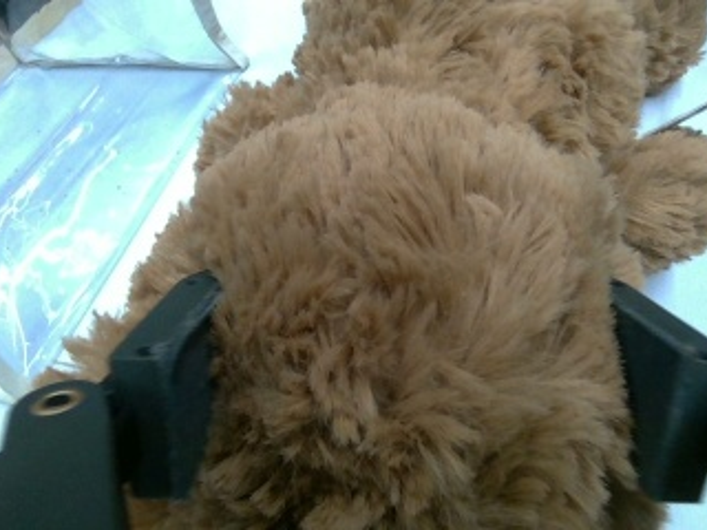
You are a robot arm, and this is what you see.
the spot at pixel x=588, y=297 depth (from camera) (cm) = 6.9
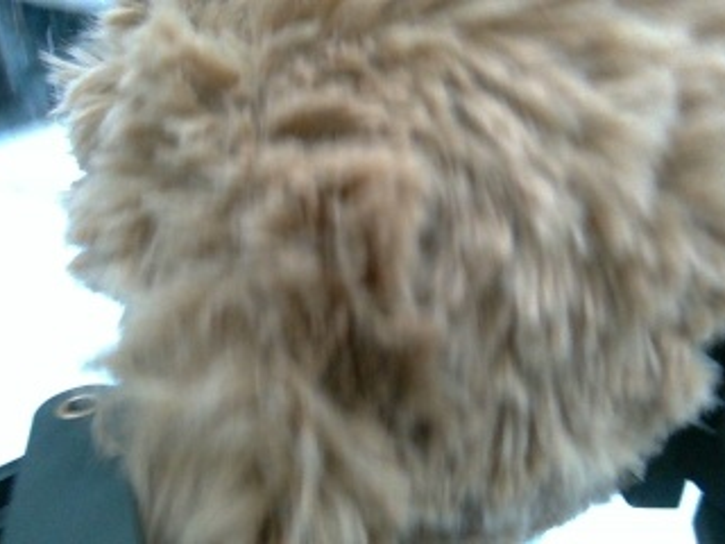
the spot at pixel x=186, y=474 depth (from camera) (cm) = 5.9
